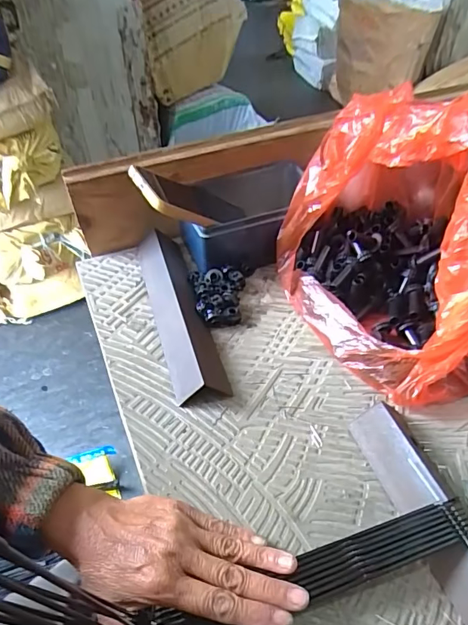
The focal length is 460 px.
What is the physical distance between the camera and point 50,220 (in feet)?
5.319

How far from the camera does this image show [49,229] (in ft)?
5.345

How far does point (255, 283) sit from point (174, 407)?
0.187m

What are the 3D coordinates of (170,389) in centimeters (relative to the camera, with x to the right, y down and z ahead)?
(-5.9, 7.3, 40.6)

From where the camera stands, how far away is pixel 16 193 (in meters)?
1.455

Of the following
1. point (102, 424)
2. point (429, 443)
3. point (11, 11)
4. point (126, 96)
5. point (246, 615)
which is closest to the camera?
point (246, 615)

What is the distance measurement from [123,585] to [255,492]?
11.9 centimetres

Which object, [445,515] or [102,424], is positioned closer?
[445,515]

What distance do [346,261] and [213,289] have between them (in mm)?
135

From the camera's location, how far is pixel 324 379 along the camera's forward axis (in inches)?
16.39

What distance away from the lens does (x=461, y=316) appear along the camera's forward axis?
369mm

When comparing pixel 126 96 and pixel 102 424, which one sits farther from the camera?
pixel 126 96

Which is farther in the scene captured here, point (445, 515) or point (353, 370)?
point (353, 370)

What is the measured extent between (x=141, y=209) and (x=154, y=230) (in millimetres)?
29

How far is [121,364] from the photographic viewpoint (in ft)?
1.411

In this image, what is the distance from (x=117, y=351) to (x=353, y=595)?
11.65 inches

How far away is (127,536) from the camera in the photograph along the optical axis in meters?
0.274

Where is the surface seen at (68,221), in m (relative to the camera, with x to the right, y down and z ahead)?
(-0.596, -0.299, 1.686)

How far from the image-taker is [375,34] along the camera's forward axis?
2.453m

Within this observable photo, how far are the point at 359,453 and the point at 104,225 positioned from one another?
1.230 feet

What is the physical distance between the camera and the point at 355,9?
251.4 cm

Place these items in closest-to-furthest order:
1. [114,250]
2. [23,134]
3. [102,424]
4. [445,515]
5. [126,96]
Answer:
[445,515]
[114,250]
[102,424]
[23,134]
[126,96]

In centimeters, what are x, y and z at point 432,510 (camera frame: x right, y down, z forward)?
(13.4, 13.5, 29.4)
